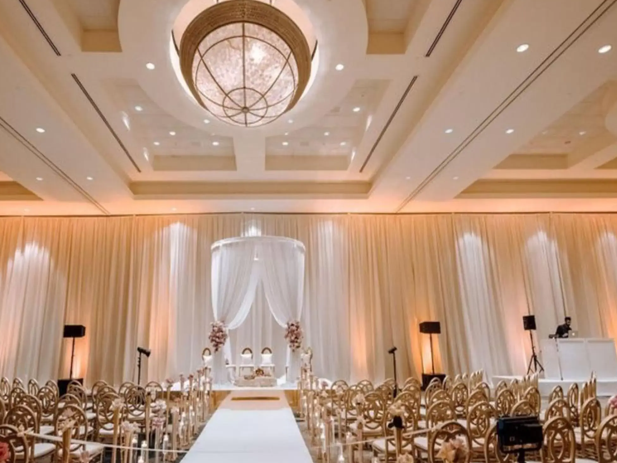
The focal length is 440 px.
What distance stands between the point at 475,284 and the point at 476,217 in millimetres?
1984

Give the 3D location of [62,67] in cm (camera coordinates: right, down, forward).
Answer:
(-354, -235, 608)

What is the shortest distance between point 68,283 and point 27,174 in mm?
3817

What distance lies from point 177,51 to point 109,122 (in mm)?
2474

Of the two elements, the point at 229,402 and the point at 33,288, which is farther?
the point at 33,288

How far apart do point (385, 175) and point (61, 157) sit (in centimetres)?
674

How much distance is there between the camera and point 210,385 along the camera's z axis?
882 cm

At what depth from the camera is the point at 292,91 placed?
18.8 ft

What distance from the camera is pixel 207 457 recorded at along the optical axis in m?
4.65

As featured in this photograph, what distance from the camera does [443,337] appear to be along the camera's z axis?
12021 mm

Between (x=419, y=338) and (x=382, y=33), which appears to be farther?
(x=419, y=338)

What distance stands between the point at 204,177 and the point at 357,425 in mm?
7653

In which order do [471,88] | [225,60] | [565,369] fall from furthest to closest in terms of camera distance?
1. [565,369]
2. [471,88]
3. [225,60]

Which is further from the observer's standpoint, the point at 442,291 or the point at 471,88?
the point at 442,291

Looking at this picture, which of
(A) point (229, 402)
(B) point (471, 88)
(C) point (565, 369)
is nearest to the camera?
(B) point (471, 88)

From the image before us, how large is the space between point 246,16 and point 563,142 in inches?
322

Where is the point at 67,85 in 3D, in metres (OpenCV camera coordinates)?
(-3.72, -2.24, 6.52)

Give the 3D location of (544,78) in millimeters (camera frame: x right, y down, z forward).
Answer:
(3275, -2131, 6247)

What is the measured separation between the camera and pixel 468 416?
4.22m

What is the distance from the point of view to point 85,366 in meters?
11.2

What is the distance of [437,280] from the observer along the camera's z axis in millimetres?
12464

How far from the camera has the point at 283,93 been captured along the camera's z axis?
5688 mm

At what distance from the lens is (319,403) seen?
5.95m
